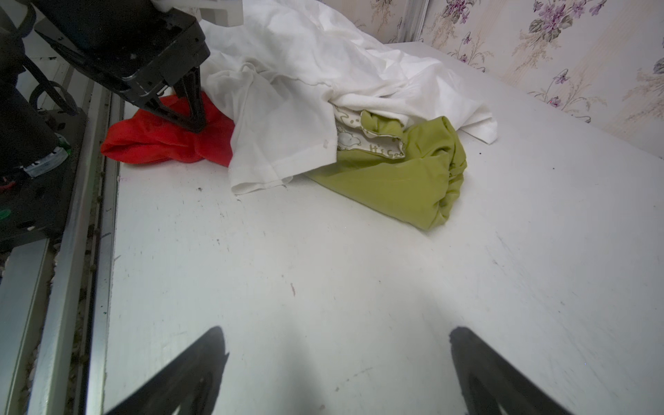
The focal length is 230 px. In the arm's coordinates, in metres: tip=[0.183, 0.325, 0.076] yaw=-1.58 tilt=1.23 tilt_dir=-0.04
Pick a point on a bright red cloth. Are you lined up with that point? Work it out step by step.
Bright red cloth: at (158, 144)
Where the gripper would land if it went straight down: (325, 375)
Offset right in the image ≈ -0.177 m
Offset up in the image ≈ 0.179 m
Image right, in the arm's axes = (cos(yaw), sin(yaw)) = (cos(-1.58), sin(-1.58)) = (-0.009, -1.000)
Image up, in the arm's axes = (-sin(yaw), cos(yaw)) = (1.000, -0.009)
Move = offset right × image right + offset up × image up = -0.177 × (-0.009, -1.000) + 0.179 × (1.000, -0.009) = (0.181, 0.175) m
Goal = tip + move = (0.183, 0.325) + (0.181, 0.175) = (0.364, 0.500) m
Length of the move = √(0.181² + 0.175²) = 0.252 m
Lined up (within 0.02 m)? 0.252 ≥ 0.02, so no
